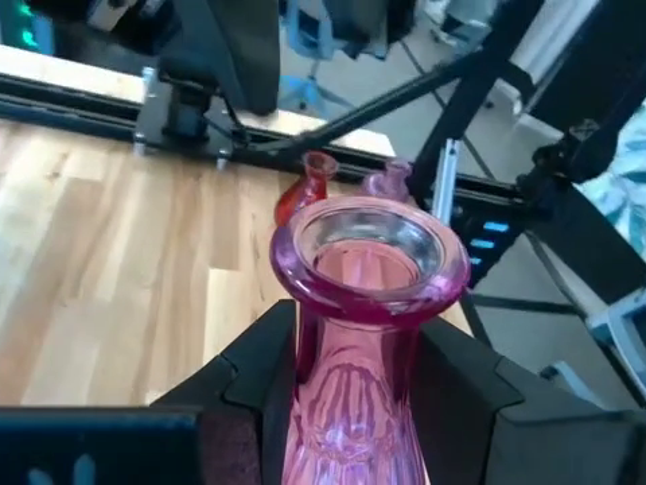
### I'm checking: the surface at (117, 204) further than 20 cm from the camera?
Yes

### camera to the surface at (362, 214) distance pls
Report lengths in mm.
The camera is separated from the surface at (362, 214) by 96 mm.

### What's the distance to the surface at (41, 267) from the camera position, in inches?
The z-distance from the camera to the surface at (41, 267) is 15.9 in.

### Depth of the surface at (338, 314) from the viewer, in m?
The camera is separated from the surface at (338, 314) by 0.075 m.

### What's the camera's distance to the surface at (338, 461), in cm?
The z-distance from the camera to the surface at (338, 461) is 9.1 cm.

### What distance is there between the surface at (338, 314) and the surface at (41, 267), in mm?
distance from the surface at (338, 314) to the surface at (41, 267) is roughly 424 mm

